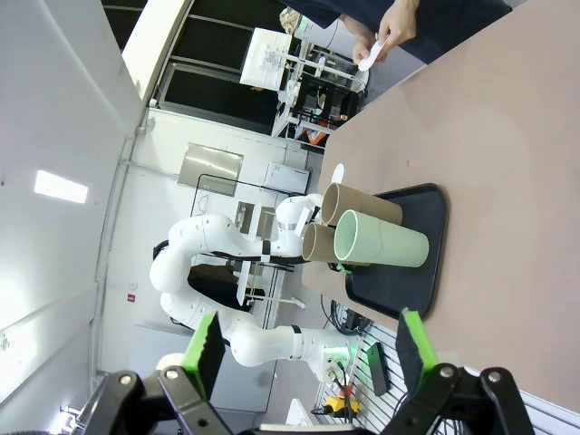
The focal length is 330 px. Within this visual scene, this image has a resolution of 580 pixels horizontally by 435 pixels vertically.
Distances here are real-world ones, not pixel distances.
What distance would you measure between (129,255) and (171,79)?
2665mm

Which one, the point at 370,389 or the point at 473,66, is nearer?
the point at 473,66

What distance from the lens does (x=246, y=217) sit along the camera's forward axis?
438.8 cm

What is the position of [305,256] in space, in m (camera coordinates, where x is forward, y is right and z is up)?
(0.735, 0.033, -0.071)

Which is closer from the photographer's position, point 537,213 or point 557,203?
point 557,203

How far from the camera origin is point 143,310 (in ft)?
13.12

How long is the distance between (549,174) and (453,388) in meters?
0.40

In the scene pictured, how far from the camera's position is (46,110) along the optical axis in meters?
1.82

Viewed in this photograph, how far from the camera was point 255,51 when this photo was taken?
311.0 cm

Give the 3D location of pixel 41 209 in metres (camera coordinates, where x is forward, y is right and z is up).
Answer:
(2.070, -2.000, 0.118)

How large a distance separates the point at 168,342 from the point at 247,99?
3.63 metres

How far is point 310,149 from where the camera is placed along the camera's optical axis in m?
4.71

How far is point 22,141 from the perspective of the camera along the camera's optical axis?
1614mm

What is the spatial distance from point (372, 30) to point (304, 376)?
10.472 ft

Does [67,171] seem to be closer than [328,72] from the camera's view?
Yes

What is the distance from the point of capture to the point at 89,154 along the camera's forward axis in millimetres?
2858

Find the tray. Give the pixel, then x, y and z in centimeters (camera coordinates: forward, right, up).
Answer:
(397, 286), at (63.7, 21.7, -12.7)

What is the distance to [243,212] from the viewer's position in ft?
14.38
